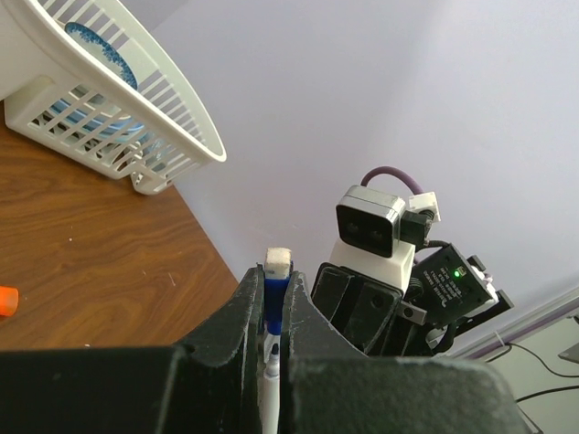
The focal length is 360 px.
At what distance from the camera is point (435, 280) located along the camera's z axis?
0.285 m

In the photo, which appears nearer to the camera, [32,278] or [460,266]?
[460,266]

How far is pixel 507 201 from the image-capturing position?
0.748 meters

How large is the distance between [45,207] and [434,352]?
47.8 cm

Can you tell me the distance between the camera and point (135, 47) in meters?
0.711

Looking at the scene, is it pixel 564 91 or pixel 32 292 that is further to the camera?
pixel 564 91

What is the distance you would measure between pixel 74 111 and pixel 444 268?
47.4 cm

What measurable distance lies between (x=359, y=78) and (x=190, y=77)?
1.293ft

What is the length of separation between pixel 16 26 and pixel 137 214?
1.003 ft

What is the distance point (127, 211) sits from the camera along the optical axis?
0.591 m

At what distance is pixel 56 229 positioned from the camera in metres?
0.436

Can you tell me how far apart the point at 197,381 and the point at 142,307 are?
497mm

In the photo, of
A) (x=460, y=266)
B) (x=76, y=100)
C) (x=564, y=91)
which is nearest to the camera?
(x=460, y=266)

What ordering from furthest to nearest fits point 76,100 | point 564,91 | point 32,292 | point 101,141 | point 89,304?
point 564,91 > point 101,141 > point 76,100 > point 89,304 > point 32,292

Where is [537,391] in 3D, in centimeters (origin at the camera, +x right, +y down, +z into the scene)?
(50.1, 35.3, 70.0)

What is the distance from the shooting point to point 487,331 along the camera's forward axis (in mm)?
785

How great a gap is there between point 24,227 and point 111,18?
462 millimetres

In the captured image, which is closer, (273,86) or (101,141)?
(101,141)

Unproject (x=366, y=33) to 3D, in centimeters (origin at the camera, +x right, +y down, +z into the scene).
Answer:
(16.6, -39.8, 76.6)

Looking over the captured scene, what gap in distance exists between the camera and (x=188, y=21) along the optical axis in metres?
0.836

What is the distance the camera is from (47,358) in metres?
0.033

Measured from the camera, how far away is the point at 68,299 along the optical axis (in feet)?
1.295

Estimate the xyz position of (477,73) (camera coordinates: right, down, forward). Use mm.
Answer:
(393, -301, 734)
